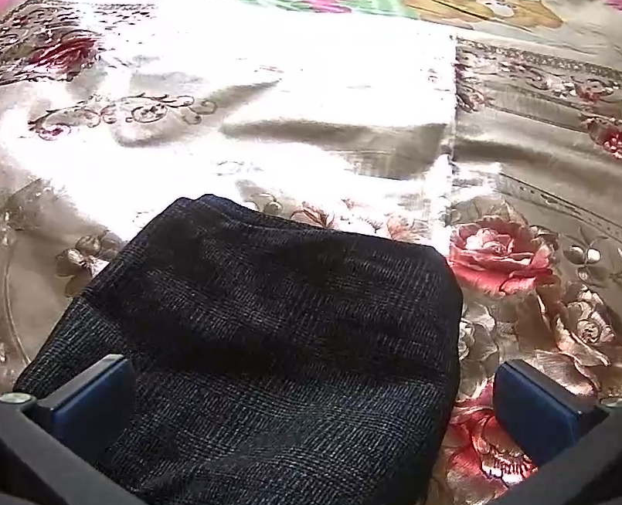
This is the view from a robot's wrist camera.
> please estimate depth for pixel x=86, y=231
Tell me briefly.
Somewhere near 16.9 inches.
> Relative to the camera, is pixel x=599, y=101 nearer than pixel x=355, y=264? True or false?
false
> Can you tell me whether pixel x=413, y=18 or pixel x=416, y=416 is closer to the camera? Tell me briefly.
Pixel x=416, y=416, it seems.
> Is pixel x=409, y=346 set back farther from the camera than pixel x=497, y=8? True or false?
false
